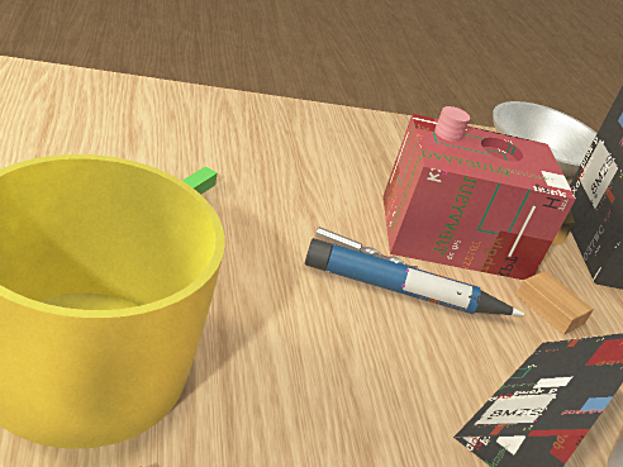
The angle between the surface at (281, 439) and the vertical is 90°.
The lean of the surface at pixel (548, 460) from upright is 0°.
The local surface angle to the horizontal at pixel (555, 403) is 47°.
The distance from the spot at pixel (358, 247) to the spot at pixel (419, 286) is 5.3 cm.
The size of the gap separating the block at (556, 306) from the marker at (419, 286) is 2.1 cm.
